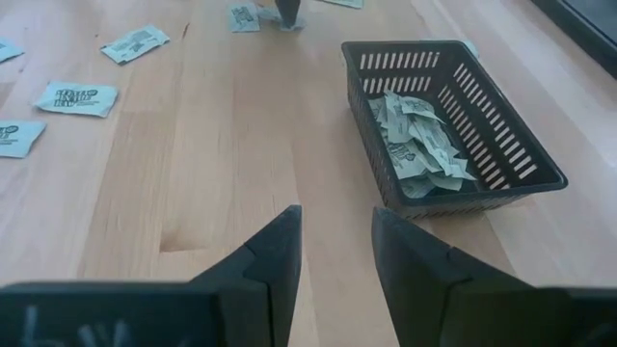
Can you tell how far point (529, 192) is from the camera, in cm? 18.5
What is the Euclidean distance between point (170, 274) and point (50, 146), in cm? 14.8
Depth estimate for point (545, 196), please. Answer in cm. 25.2
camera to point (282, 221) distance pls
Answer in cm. 8.9
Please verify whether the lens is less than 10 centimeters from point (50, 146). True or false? false
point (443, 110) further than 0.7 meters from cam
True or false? false
